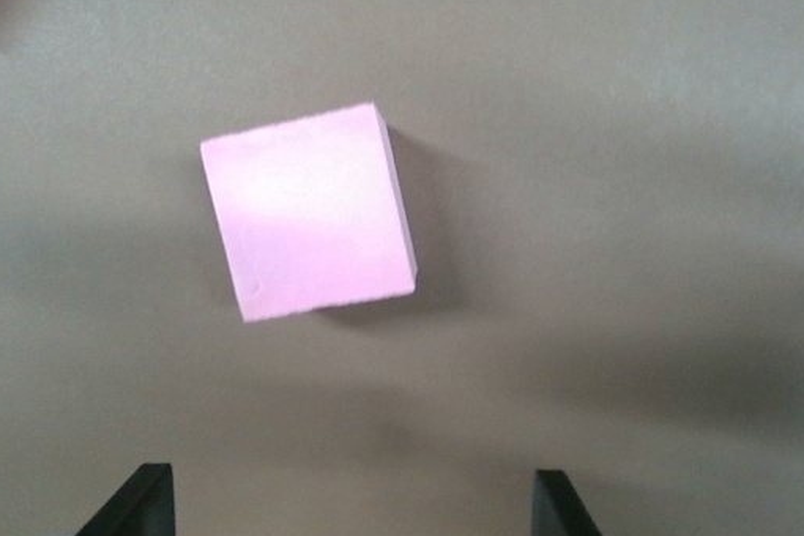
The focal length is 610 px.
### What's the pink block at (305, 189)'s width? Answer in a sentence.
The pink block at (305, 189) is roughly 59 mm across.

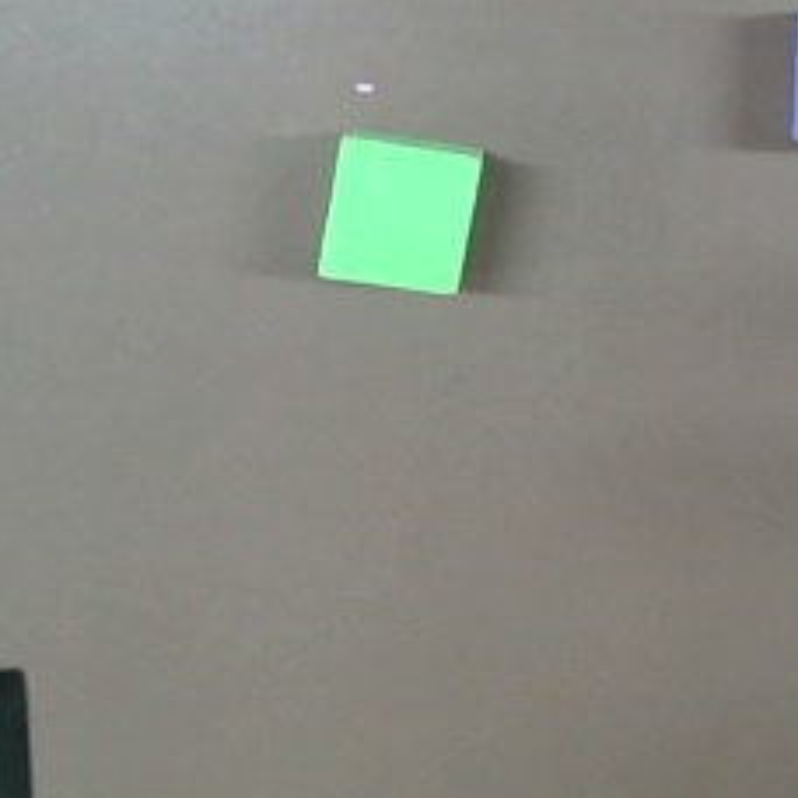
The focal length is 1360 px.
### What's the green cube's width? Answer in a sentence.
The green cube is roughly 58 mm across.

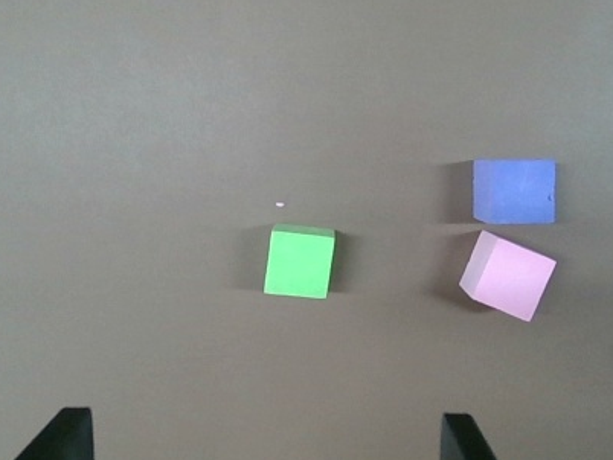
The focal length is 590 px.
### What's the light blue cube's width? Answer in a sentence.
The light blue cube is roughly 70 mm across.

